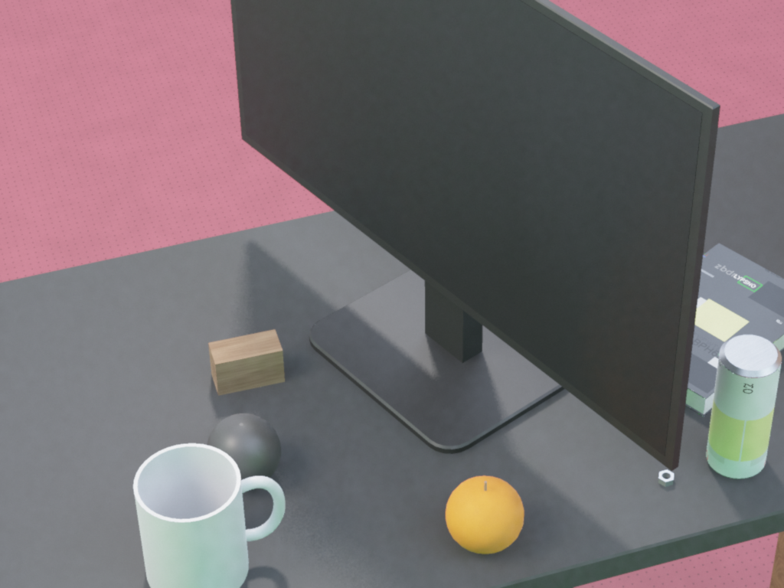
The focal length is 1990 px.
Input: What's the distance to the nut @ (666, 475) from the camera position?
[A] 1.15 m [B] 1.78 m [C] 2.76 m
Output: B
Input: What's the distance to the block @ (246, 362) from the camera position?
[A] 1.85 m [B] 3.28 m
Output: A
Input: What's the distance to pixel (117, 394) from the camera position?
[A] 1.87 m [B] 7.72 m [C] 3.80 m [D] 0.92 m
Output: A
